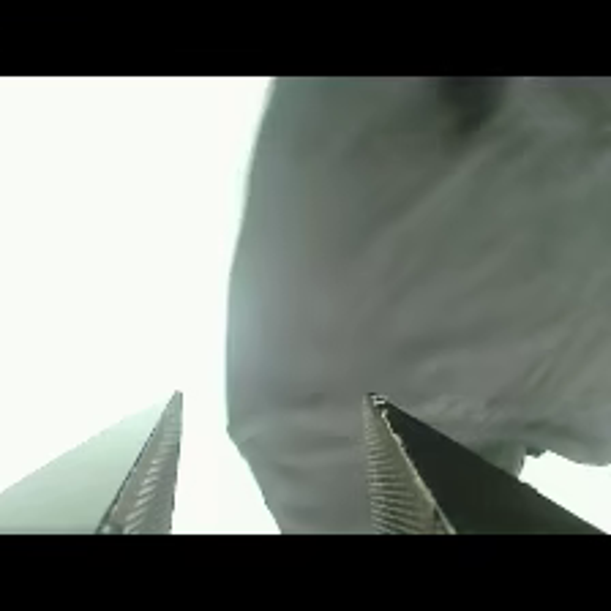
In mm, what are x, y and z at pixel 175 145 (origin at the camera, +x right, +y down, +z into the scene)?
(-34, -54, 207)

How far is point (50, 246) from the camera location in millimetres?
212

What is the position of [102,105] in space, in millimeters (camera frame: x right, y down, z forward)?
(-53, -62, 191)

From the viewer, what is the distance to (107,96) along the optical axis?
0.190 meters

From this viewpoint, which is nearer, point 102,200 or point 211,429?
point 102,200

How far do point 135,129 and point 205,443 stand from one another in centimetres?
15.3

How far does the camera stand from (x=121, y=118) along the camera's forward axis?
0.195 meters

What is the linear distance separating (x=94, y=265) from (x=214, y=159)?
0.178 ft

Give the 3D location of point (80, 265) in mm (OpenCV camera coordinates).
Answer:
(-69, -17, 220)

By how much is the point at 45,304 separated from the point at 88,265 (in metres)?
0.021

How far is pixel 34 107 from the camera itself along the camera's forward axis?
18.4 cm

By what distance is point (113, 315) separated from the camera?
9.36 inches

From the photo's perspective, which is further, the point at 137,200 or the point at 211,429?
the point at 211,429

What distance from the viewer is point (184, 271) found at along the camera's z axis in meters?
0.237

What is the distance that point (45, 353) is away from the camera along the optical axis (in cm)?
23.7

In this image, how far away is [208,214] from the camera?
227mm

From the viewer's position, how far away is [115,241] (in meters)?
0.220

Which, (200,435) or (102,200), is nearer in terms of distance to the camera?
(102,200)

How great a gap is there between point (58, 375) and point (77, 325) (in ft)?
0.077

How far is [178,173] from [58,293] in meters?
0.059
